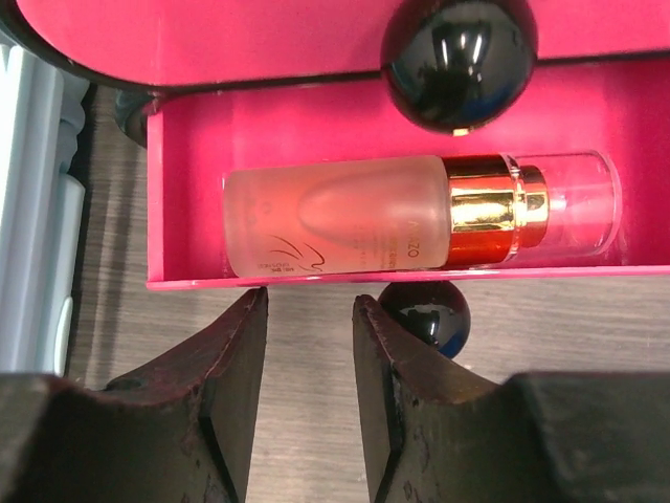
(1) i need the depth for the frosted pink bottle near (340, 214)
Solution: 12.3 centimetres
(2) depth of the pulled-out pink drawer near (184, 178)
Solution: 15.6 centimetres
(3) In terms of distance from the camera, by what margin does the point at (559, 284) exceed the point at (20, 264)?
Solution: 7.3 centimetres
